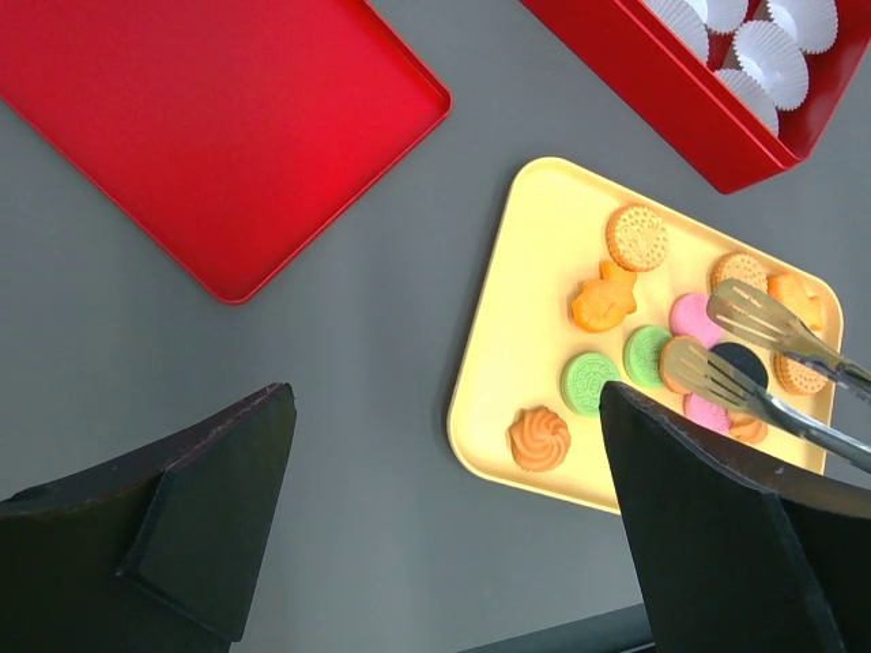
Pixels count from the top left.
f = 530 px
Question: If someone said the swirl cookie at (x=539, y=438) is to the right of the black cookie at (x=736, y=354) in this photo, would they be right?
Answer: no

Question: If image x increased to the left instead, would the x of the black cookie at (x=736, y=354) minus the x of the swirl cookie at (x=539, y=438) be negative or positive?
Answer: negative

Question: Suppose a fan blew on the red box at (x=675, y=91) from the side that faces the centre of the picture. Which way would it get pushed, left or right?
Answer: right

